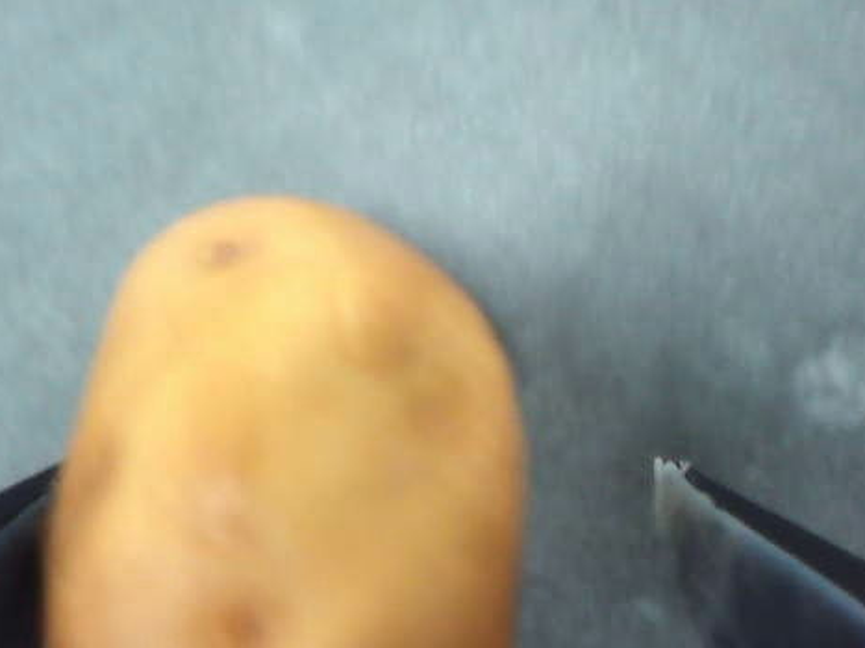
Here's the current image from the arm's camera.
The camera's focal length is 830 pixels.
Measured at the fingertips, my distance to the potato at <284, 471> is 0.05 m.
